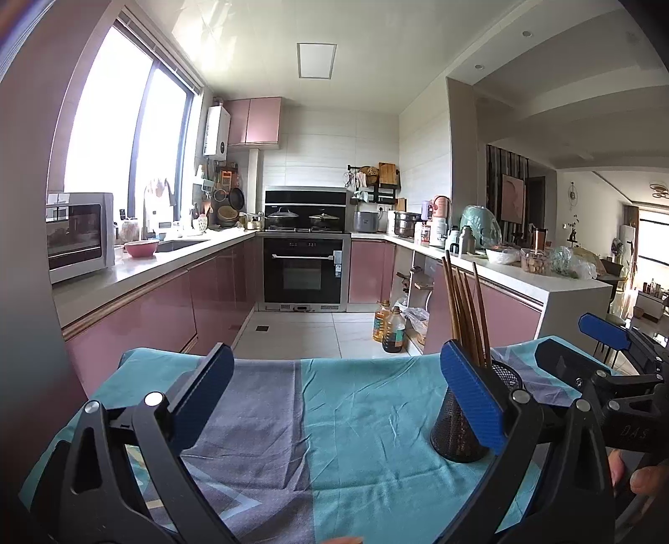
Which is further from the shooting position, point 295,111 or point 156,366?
point 295,111

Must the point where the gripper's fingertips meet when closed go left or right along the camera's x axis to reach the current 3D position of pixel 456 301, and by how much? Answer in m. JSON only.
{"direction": "right", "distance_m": 0.131}

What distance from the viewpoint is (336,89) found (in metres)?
2.192

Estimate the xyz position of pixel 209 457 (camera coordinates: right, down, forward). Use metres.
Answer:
(-0.138, 0.202, 0.198)

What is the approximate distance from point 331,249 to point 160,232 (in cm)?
153.6

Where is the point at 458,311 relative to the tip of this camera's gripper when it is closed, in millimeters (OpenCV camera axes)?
(134, 10, 126)

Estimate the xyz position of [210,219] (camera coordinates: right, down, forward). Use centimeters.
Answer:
(-128.7, -51.7, 235.7)

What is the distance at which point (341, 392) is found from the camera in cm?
34.1

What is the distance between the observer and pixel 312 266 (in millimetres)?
2488

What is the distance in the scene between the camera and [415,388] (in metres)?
0.349

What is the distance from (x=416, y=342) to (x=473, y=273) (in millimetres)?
838

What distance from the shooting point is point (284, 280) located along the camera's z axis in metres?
2.499

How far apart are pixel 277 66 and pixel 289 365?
2.381m

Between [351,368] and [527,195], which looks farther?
[527,195]

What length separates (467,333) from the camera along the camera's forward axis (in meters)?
0.248

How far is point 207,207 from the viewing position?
2.185 m

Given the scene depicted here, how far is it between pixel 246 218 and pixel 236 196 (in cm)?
32.6

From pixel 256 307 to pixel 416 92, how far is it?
277.6 centimetres

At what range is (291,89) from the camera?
217.6 cm

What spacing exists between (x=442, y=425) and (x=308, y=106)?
10.696 ft

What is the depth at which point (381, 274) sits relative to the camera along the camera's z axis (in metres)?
2.572

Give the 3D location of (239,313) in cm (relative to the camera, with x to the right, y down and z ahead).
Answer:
(-77.0, 33.6, 192.4)

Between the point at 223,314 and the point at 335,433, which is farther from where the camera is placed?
the point at 223,314

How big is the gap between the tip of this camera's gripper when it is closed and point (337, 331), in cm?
211.8

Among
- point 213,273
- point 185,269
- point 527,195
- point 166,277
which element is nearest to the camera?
point 166,277

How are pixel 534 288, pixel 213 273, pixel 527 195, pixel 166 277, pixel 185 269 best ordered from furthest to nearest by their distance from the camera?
pixel 527 195 → pixel 213 273 → pixel 185 269 → pixel 166 277 → pixel 534 288

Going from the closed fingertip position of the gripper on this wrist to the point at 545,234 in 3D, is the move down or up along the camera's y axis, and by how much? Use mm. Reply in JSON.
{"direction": "up", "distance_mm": 224}
